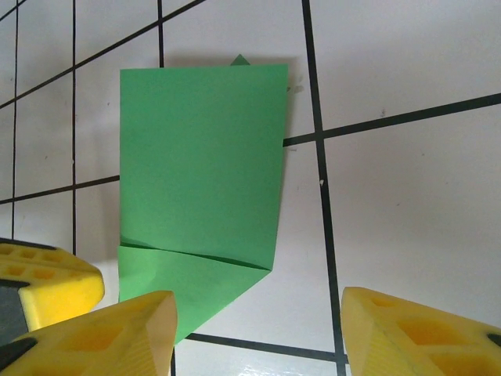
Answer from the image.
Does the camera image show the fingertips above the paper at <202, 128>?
no

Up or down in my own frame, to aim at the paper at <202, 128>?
up

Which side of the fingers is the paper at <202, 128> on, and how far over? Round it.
left 0.03 meters

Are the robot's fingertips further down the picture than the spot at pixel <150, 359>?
no

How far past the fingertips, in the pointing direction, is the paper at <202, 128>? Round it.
0.10 meters

